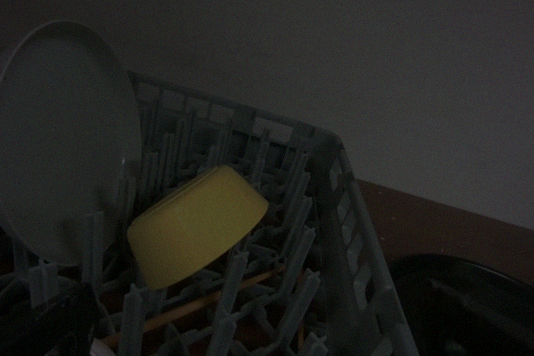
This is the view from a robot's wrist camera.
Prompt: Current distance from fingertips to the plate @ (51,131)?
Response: I estimate 9.1 inches.

